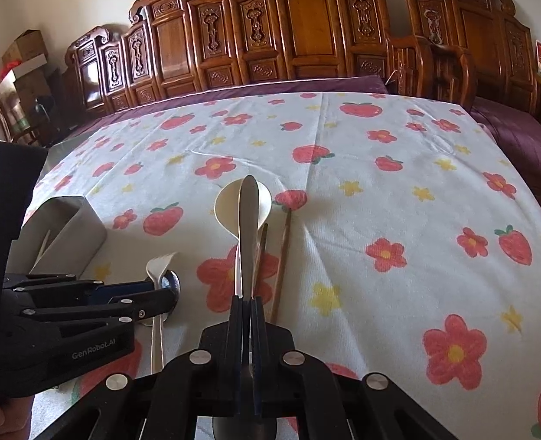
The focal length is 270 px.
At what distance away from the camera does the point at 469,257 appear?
186mm

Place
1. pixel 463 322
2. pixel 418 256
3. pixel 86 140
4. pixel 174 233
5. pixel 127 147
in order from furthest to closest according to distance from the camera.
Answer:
pixel 86 140
pixel 127 147
pixel 174 233
pixel 418 256
pixel 463 322

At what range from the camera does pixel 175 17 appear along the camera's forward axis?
1.023 meters

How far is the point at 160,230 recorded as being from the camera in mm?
268

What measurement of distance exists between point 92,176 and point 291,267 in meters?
0.433

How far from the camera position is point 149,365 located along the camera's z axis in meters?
0.158

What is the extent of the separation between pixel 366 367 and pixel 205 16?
144.1cm

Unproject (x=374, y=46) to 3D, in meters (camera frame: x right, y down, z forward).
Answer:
(0.457, -0.741, 0.903)

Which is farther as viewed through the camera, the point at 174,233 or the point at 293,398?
the point at 174,233

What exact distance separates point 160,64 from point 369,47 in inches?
41.31

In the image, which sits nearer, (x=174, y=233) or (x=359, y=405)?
(x=359, y=405)

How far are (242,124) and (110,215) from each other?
0.266 meters

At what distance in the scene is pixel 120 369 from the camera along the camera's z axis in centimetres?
15.6

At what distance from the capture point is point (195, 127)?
0.479m

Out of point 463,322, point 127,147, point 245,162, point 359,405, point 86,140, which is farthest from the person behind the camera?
point 86,140

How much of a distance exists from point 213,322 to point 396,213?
0.190 metres

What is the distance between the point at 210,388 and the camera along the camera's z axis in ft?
0.217

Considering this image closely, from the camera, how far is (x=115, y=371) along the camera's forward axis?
0.506ft

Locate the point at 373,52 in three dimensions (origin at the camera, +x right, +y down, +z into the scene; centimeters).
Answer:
(45.3, -71.8, 91.8)

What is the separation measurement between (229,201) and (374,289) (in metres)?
0.153

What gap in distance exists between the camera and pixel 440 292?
16.9 centimetres

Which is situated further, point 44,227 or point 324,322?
point 44,227

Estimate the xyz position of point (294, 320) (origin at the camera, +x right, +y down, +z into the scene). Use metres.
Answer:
(0.017, 0.069, 0.175)
